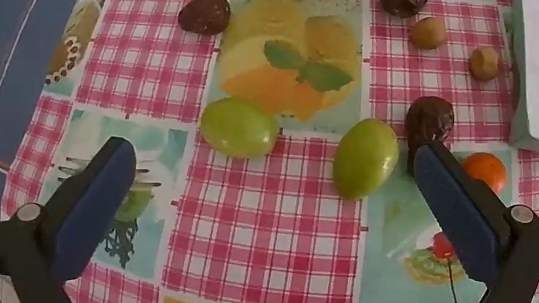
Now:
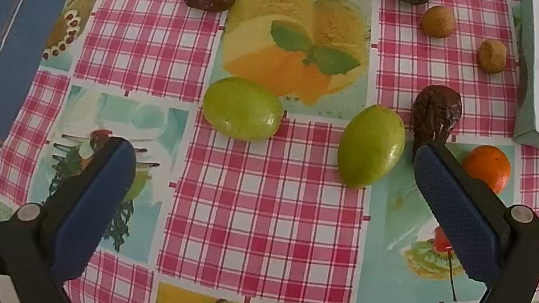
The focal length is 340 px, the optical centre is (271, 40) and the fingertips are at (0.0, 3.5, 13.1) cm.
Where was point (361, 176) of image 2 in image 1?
[357, 188]
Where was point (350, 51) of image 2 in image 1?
[342, 66]
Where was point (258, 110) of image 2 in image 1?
[255, 128]
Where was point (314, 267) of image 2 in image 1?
[314, 278]
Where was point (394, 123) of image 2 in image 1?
[387, 135]
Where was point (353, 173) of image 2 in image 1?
[349, 185]
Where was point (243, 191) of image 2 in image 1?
[243, 207]
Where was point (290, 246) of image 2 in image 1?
[290, 259]
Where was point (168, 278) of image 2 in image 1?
[173, 293]
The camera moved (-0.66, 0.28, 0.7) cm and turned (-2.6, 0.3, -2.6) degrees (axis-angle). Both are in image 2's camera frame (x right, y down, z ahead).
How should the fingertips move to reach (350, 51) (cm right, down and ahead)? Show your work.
Match in image 1: (342, 66)
Lens distortion: small
With the camera's turn undone = (342, 66) rotated by (2.6, -0.3, 2.6) degrees = (339, 54)
Shift in x = 339 - 350 = -11 px
Pixels from centre = 339 - 271 = 68 px
Depth = (focal length * move right - pixels from centre * move ahead) / shift = (340 * (-0.66) - 68 * 0.7) / (-11) = (-224.4 - 47.6) / (-11) = -272 / (-11) = 24.7 cm
Right of the camera = (x - centre x) * depth / focal length = (350 - 271) * 24.7 / 340 = 5.7 cm
Down from the camera = (y - centre y) * depth / focal length = (51 - 40) * 24.7 / 340 = 0.8 cm
Offset = (right, down, depth) - fingertips = (5.7, 0.8, 24.7) - (0.0, 3.5, 13.1) = (5.7, -2.7, 11.6) cm
Would closing now pinch that exact spot? no
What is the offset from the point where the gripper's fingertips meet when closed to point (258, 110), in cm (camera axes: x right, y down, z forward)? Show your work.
Match in image 1: (255, 128)
Lens distortion: small
With the camera's turn undone = (255, 128) rotated by (2.6, -0.3, 2.6) degrees = (250, 111)
Shift in x = 250 - 258 = -8 px, too small to triangulate
Depth ~ 20.2 cm
Right of the camera = (x - centre x) * depth / focal length = (258 - 271) * 20.2 / 340 = -0.8 cm
Down from the camera = (y - centre y) * depth / focal length = (110 - 40) * 20.2 / 340 = 4.2 cm
Offset = (right, down, depth) - fingertips = (-0.8, 4.2, 20.2) - (0.0, 3.5, 13.1) = (-0.8, 0.7, 7.1) cm
Would closing now pinch that exact spot? no
